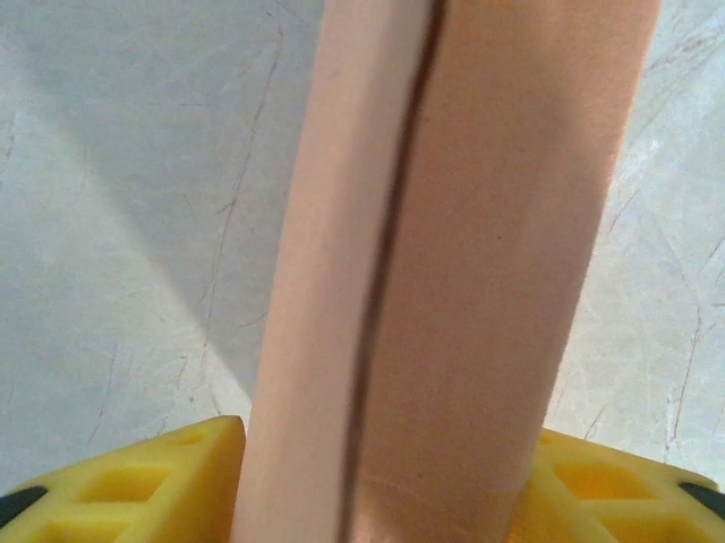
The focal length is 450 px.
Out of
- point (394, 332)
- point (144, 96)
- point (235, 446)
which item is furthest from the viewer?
point (144, 96)

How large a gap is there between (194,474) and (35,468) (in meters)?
0.154

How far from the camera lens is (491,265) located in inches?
2.13

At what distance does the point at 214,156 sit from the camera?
0.512 feet

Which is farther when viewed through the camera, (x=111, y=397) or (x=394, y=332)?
(x=111, y=397)

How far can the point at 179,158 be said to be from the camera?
156mm

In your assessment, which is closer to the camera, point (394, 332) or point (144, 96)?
point (394, 332)

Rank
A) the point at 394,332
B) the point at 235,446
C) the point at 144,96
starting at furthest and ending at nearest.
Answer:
the point at 144,96 → the point at 235,446 → the point at 394,332

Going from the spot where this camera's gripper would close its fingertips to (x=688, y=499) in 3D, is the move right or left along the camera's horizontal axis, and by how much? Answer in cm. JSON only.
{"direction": "right", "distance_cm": 4.4}

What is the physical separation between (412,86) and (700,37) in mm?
160

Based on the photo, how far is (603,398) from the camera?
170 millimetres

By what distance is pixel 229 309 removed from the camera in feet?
0.539

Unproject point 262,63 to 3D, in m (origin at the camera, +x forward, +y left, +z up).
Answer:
(0.151, 0.032, 0.072)

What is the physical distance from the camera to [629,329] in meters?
0.166

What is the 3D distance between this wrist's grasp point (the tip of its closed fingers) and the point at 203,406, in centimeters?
9.9

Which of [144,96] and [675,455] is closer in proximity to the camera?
[144,96]

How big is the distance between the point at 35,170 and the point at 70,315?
0.053 meters

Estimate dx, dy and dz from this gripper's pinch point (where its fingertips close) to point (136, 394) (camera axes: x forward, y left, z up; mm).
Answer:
(76, 85, -11)

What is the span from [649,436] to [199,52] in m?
0.220

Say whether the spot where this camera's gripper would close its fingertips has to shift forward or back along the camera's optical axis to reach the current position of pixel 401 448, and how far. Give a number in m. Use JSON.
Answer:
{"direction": "back", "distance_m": 0.035}

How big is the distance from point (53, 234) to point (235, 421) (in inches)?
4.74

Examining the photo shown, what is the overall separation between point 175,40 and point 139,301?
0.093 meters

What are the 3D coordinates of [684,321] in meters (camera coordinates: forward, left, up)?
(0.166, -0.124, -0.018)

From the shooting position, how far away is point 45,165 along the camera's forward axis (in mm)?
156

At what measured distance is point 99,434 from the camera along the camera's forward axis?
6.75 inches

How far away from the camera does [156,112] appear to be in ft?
0.504

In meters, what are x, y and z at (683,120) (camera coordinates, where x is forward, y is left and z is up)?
(0.155, -0.115, 0.054)
